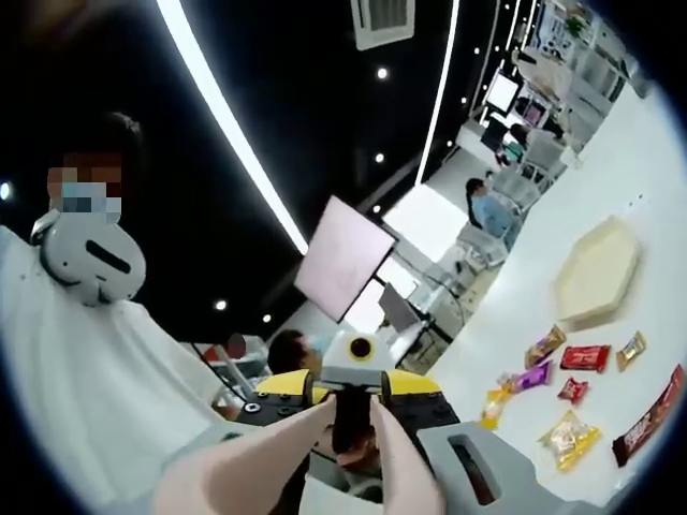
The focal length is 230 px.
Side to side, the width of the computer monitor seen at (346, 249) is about 33.9 centimeters.
